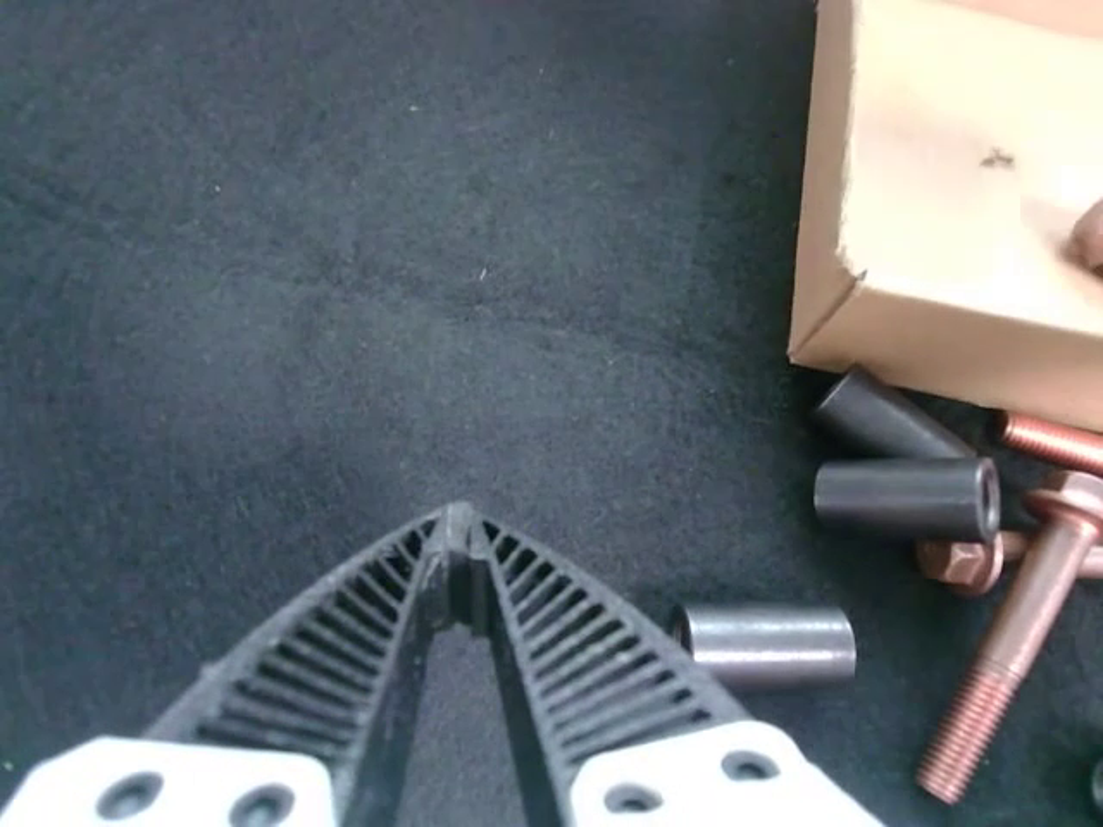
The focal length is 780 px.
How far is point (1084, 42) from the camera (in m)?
0.261
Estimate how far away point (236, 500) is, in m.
0.198
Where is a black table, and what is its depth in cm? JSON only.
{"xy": [347, 259], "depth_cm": 22.9}
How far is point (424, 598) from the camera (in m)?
0.111
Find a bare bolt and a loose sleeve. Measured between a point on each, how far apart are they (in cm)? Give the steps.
Bare bolt: at (1009, 662), depth ≈ 17.2 cm
Loose sleeve: at (762, 643), depth ≈ 17.5 cm
Difference in the image plane ≈ 5.3 cm
Depth difference = 17.5 - 17.2 = 0.3 cm
Total distance = √(difference in the image plane² + depth difference²) = √(5.3² + 0.3²) = 5.3 cm
